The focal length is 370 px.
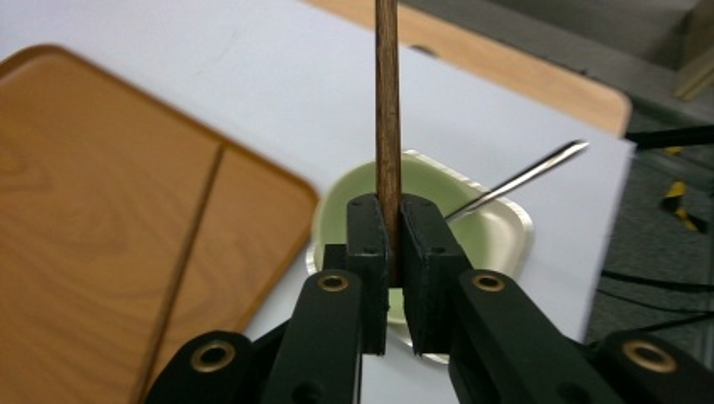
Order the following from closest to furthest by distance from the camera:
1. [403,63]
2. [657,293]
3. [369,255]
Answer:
[369,255] → [403,63] → [657,293]

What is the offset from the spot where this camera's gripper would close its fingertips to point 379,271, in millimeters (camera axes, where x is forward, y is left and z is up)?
(-35, 4, -6)

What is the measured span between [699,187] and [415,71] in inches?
46.52

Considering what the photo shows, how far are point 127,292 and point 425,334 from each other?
0.922ft

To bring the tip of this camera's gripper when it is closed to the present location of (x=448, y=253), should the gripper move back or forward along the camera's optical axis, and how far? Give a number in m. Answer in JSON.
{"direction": "back", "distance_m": 0.034}

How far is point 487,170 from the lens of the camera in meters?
0.353

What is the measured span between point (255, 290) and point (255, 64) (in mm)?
254

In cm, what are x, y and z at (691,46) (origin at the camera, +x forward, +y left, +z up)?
(133.0, -122.9, 57.4)

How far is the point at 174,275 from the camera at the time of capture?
0.947 ft

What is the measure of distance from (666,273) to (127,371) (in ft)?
3.981

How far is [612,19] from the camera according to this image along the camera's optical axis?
144.9 cm

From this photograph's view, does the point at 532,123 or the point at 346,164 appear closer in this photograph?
the point at 346,164

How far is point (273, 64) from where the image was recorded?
0.406m

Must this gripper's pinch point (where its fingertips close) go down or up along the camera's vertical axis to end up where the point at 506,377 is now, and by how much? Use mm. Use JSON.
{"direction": "down", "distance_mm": 17}

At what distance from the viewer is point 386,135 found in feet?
0.323

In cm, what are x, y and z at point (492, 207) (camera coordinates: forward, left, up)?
(32.3, -12.2, -0.4)

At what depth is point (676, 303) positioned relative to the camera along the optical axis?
0.927 m

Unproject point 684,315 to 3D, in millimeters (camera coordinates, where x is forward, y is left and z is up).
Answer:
(914, -830, -284)

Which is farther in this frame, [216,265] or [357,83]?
[357,83]

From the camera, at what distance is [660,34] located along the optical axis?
55.89 inches

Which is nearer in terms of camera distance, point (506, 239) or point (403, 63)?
point (506, 239)

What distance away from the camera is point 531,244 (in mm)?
319

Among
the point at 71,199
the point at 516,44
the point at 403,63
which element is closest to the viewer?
the point at 71,199

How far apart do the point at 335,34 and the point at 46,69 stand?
0.314 metres

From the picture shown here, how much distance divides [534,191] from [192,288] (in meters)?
0.313

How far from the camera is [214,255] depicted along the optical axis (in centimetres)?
29.8

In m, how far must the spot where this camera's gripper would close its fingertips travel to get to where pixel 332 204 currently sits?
0.153
